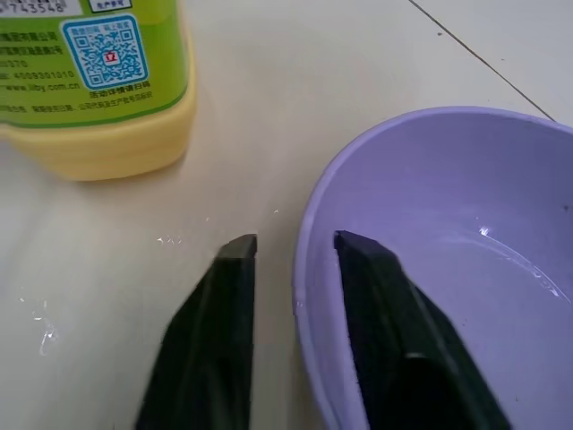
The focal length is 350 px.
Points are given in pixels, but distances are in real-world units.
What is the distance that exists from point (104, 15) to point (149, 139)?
43 mm

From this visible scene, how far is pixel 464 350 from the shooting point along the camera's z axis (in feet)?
0.202

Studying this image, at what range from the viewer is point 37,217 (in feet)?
0.449

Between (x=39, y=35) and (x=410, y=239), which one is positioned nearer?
(x=39, y=35)

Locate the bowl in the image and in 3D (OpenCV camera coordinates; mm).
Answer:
[448,270], at (65, 21, 136)

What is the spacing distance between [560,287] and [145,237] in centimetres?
16.3

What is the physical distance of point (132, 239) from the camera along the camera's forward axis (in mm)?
136

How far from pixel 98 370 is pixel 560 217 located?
17.2 cm

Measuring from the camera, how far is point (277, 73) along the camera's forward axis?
7.76 inches

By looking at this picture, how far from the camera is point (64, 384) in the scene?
0.355ft

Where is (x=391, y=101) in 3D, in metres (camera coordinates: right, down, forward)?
(0.061, -0.063, 0.196)

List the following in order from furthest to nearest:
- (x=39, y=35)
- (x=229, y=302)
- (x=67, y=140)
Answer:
(x=67, y=140)
(x=39, y=35)
(x=229, y=302)

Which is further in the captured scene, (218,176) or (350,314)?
(218,176)

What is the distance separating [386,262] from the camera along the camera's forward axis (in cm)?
7.4

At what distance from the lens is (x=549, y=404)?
118mm

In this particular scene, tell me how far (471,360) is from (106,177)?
0.440 feet

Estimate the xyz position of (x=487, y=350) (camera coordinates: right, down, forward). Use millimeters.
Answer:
(73, 48, 124)

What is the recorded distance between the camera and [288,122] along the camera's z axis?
17.8cm
